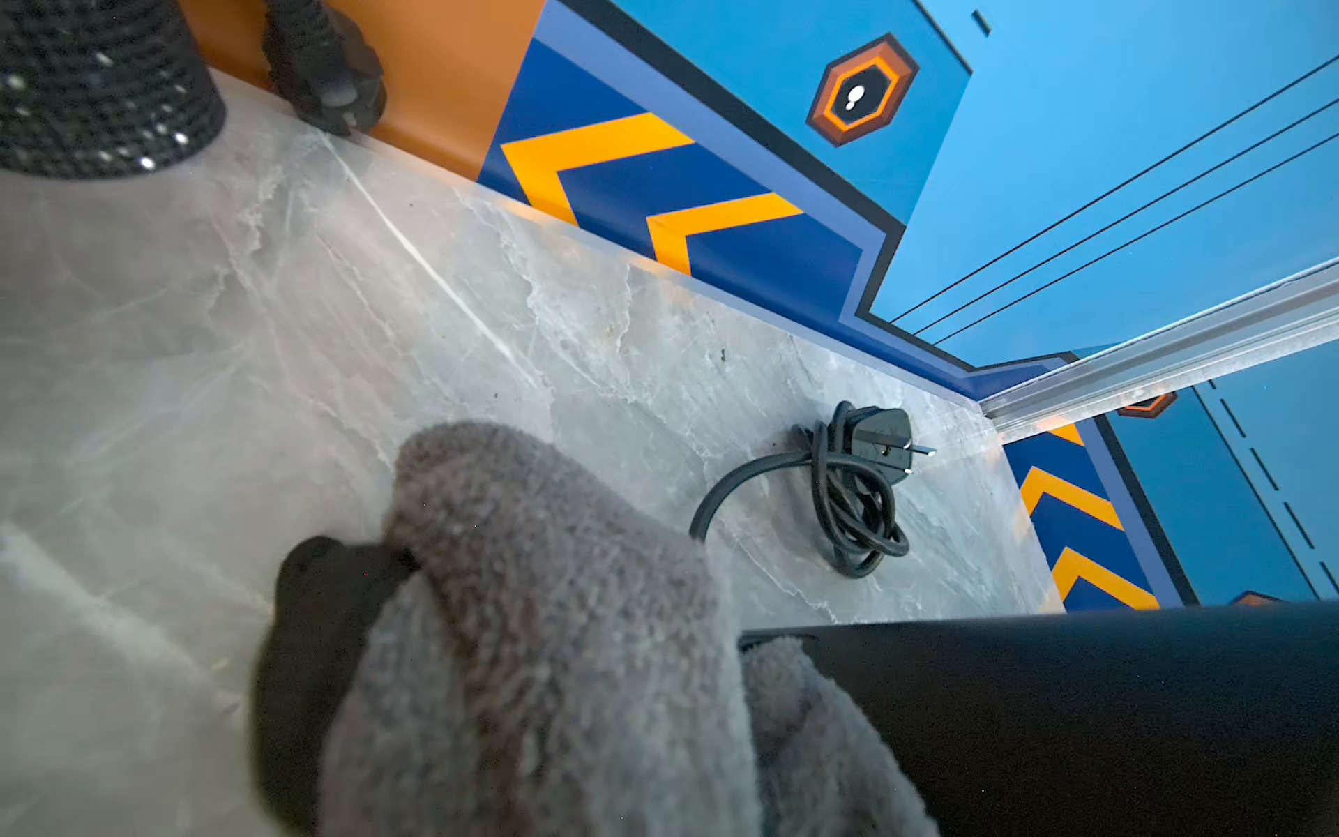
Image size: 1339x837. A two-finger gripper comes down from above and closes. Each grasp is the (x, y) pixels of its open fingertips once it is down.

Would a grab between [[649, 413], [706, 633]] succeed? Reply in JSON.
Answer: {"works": false, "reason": "off_balance"}

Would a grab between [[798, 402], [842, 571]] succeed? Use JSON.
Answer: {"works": true}

